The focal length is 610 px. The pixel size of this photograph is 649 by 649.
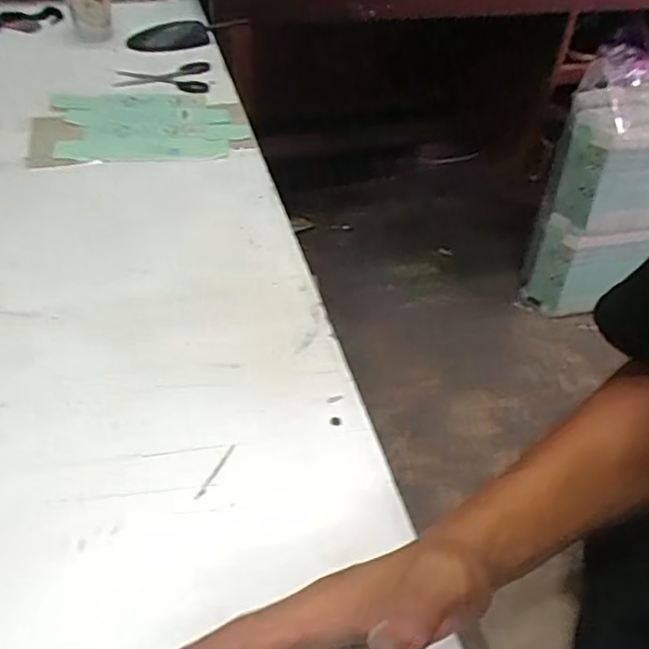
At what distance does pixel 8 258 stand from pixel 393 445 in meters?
0.907

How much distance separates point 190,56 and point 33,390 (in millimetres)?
764

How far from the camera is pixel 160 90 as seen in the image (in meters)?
0.957

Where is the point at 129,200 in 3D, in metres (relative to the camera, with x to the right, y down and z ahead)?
(-0.225, -0.143, 0.710)

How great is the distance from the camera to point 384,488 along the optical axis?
0.469 m

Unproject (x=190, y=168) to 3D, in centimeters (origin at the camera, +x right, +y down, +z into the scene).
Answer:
(-17.2, -20.0, 78.9)

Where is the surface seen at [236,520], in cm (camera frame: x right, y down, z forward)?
(-6.4, 14.3, 44.9)

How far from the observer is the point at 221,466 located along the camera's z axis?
474mm

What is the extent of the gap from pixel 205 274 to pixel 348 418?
226mm

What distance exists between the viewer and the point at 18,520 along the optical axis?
1.429 feet

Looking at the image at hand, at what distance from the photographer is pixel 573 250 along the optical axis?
1474 millimetres

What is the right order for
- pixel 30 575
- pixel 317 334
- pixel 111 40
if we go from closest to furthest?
pixel 30 575
pixel 317 334
pixel 111 40

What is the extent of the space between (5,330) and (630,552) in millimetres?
553

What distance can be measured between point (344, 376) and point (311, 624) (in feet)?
0.932

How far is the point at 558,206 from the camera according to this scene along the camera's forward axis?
1.465 m

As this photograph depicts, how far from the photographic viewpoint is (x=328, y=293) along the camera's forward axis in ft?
5.174

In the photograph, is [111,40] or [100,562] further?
[111,40]

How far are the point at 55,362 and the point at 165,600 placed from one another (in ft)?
0.785

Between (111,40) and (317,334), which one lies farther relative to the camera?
(111,40)

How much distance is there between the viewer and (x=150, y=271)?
621mm

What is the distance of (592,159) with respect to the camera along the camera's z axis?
50.90 inches

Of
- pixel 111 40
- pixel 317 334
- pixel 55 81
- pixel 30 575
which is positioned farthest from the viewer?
pixel 111 40

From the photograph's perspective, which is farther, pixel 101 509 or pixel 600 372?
pixel 600 372
